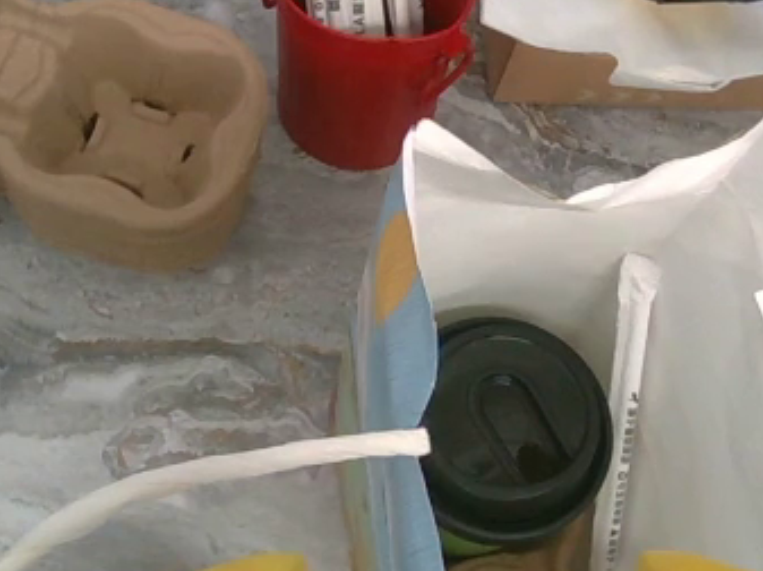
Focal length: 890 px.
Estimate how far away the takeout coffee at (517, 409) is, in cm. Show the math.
True size ≈ 8.4 cm
Edges: (511, 549), (522, 323)
Apparent size = √((522 - 511)² + (549 - 323)²) = 226 px
Depth = focal length · true size / apparent size = 890 · 8.4 / 226 = 33.1 cm
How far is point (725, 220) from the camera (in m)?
0.272
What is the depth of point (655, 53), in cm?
52.2
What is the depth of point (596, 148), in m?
0.544
